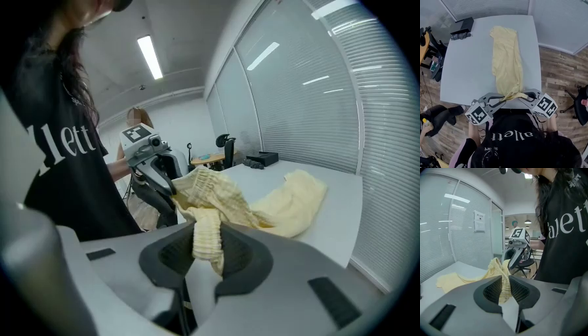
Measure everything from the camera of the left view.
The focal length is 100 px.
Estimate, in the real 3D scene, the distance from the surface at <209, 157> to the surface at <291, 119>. 57.8 inches
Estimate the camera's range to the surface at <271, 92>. 30.5 inches
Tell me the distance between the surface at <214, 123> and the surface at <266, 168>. 103.9 inches
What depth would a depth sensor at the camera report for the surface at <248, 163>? 35.8 inches
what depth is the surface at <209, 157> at 76.7 inches
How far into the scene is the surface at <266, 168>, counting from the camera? 30.1 inches
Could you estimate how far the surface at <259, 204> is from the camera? 15.8 inches
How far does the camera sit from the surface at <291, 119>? 28.3 inches
